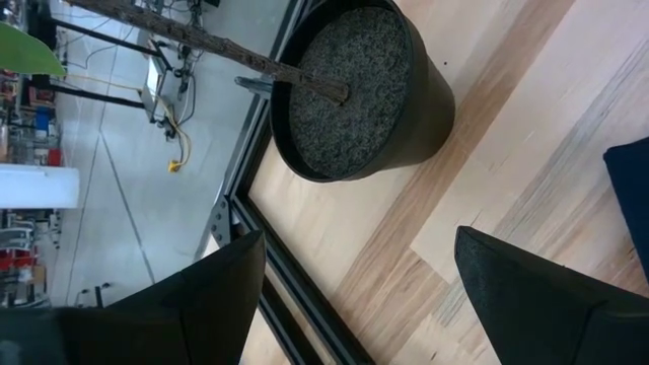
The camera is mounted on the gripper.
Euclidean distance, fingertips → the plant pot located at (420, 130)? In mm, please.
117 mm
